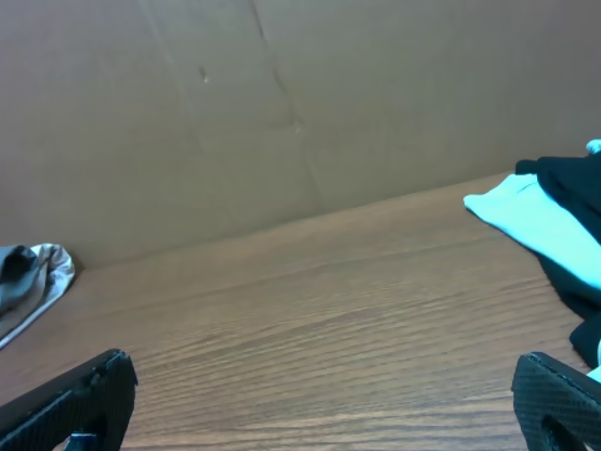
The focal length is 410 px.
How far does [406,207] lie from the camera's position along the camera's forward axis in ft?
1.91

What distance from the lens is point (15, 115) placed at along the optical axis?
64.1cm

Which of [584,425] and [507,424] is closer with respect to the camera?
[584,425]

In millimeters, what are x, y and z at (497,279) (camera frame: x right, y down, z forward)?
(191, 53, 381)

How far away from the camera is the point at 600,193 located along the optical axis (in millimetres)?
406

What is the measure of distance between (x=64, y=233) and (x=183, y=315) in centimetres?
36.2

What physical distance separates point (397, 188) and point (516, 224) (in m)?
0.22

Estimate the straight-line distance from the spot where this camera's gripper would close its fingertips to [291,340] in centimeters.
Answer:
31.8

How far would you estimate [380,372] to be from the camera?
33.0 centimetres

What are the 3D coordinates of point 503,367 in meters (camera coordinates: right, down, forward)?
(0.152, 0.106, 0.294)

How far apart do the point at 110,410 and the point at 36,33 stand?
0.67 metres

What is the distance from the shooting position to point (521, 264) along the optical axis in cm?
38.8

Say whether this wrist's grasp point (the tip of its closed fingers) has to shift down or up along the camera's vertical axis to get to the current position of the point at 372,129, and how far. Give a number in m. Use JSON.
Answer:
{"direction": "up", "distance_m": 0.176}

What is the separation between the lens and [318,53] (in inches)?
21.90

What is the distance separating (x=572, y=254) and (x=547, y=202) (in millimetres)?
116

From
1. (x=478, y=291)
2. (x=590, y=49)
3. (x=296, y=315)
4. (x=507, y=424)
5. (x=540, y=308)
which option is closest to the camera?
(x=507, y=424)

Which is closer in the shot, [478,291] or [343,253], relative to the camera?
[478,291]

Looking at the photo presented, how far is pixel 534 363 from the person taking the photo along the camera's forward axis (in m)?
0.08

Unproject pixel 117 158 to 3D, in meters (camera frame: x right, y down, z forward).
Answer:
(-0.288, -0.106, 0.656)

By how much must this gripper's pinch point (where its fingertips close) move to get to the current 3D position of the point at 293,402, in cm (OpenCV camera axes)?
(-1.0, 11.0, 23.8)

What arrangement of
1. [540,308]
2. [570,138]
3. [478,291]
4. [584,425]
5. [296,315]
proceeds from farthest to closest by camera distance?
[570,138] → [296,315] → [478,291] → [540,308] → [584,425]

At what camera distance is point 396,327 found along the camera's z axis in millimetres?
370

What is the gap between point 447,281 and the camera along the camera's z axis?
15.92 inches

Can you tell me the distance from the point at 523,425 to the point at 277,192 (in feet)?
1.91

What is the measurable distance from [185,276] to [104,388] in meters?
0.54

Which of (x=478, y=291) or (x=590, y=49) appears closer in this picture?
(x=478, y=291)

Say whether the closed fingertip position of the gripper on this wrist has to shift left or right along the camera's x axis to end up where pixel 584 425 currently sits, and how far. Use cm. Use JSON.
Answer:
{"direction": "right", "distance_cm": 4.5}
